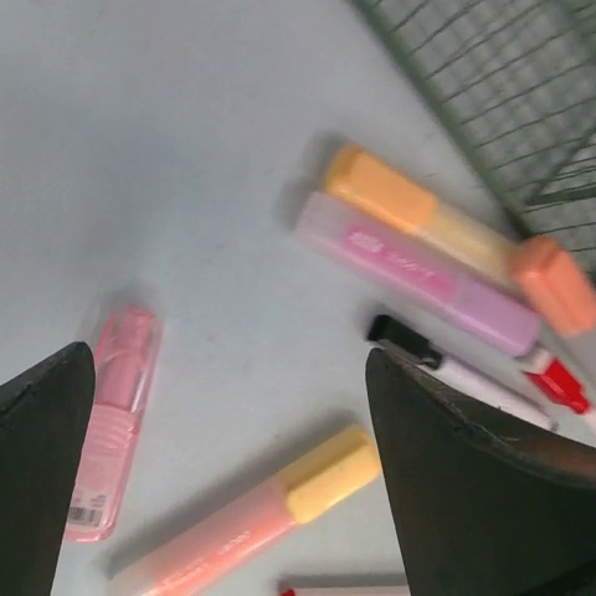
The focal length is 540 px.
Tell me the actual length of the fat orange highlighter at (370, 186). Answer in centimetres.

Around 8.9 centimetres

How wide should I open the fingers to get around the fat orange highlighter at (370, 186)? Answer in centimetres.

Around 1.8 centimetres

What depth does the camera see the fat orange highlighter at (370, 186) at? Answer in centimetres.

Around 21.4 centimetres

